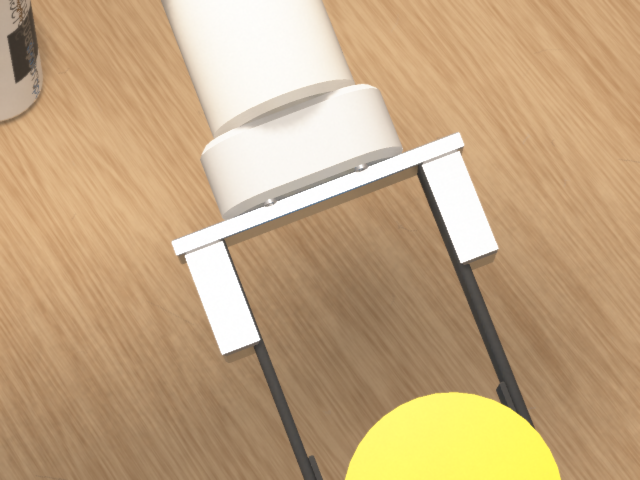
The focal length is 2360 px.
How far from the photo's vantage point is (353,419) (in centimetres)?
113.3

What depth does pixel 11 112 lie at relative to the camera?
1.220 metres

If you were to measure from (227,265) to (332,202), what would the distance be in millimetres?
45

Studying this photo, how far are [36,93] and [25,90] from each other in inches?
0.53

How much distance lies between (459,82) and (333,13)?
80mm

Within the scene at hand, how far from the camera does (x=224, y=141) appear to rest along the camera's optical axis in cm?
82.2

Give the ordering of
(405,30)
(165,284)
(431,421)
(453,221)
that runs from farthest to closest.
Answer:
(405,30)
(165,284)
(453,221)
(431,421)

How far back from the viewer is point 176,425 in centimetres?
113.1

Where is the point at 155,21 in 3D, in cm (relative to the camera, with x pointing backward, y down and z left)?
(-126.4, -11.7, 8.8)

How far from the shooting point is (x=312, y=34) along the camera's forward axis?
82.5cm

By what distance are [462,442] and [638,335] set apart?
1.448 ft

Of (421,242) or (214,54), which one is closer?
(214,54)

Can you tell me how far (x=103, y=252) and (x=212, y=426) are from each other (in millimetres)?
114

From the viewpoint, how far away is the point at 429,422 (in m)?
0.733

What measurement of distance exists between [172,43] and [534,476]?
57.4cm

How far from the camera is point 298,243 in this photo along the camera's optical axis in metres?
1.187

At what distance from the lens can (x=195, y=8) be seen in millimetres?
826

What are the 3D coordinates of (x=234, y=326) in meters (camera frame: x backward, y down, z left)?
(-0.817, 0.030, 0.030)

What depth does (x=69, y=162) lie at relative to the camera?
1.214 metres

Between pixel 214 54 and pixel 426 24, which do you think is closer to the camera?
pixel 214 54

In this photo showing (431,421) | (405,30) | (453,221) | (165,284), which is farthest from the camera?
(405,30)

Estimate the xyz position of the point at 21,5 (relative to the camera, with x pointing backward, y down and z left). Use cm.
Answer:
(-116.6, -11.6, 14.7)
